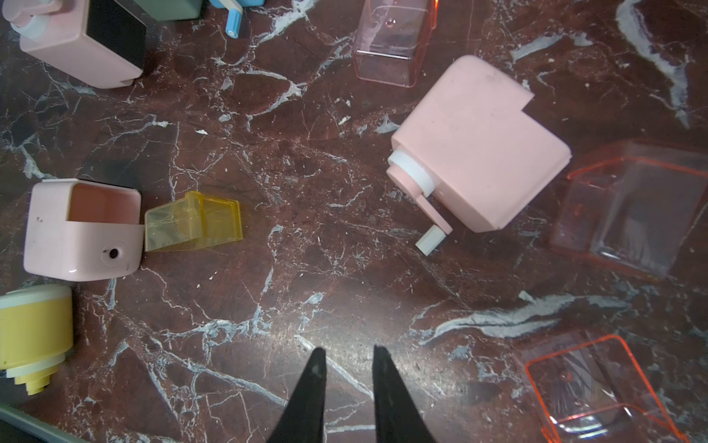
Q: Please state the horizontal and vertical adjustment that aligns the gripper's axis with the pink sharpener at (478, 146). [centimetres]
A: right 6.8; up 6.1
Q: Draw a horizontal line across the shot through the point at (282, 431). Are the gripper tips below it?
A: no
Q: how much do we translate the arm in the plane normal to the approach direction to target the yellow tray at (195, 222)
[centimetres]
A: left 11.1; up 0.6
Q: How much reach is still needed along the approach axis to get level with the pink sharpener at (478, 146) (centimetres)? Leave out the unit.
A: 7.1
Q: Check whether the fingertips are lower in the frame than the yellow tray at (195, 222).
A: yes
